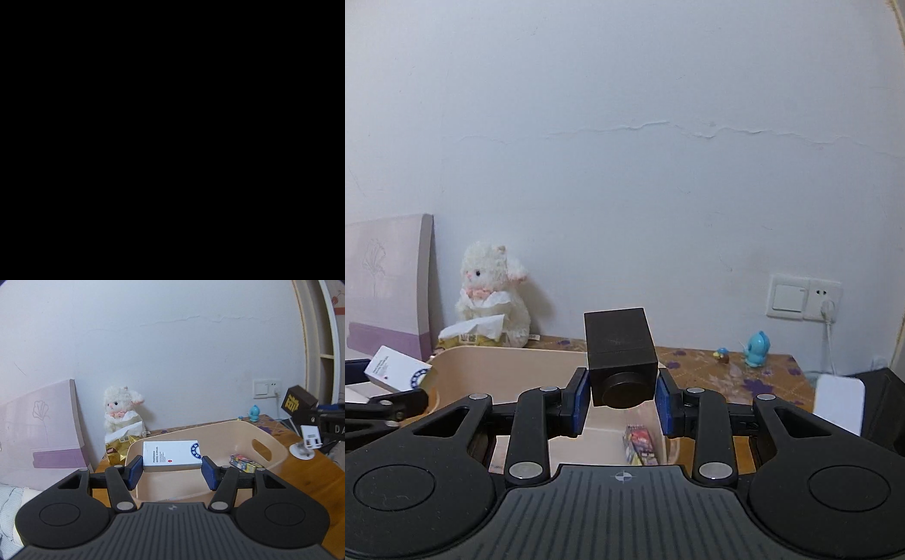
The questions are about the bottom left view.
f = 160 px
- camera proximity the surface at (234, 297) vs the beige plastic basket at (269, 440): The beige plastic basket at (269, 440).
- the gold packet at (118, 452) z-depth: 0.435 metres.
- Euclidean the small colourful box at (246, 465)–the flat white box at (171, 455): 0.279 metres.
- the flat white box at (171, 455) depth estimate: 0.144 metres.
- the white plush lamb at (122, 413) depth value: 0.529 metres.
